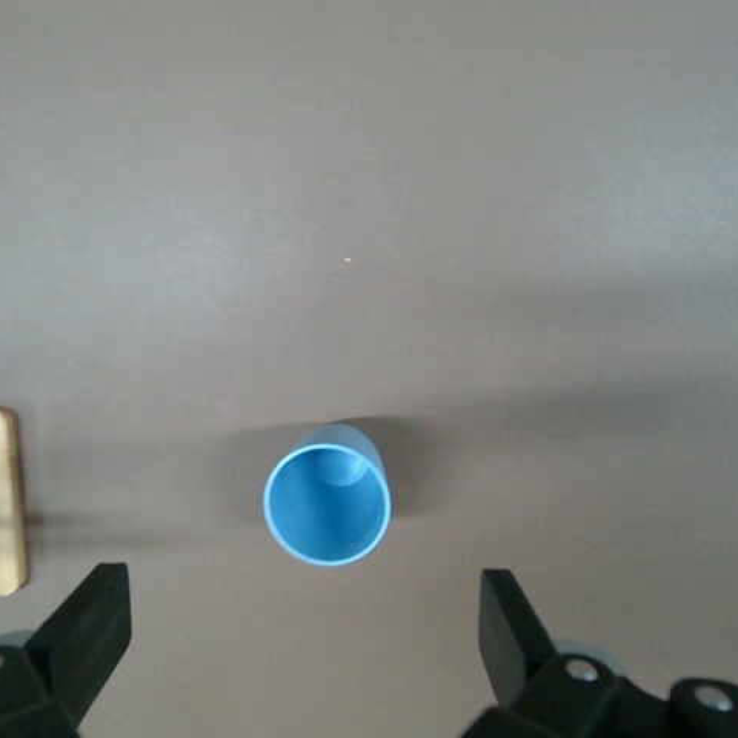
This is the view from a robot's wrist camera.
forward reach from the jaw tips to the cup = 11.5 inches
